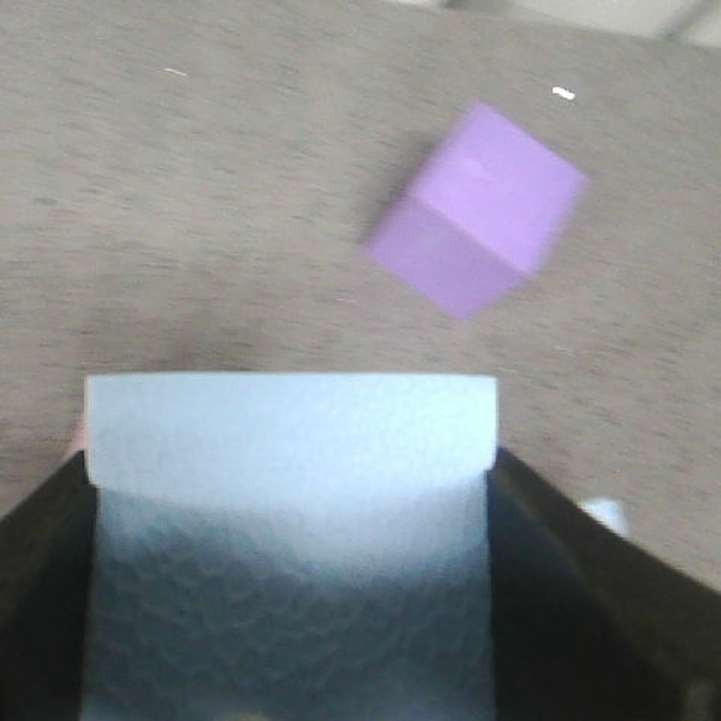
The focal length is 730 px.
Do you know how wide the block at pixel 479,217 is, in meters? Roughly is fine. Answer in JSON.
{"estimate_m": 0.06}
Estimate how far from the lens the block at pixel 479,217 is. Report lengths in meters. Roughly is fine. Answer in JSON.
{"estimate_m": 0.30}
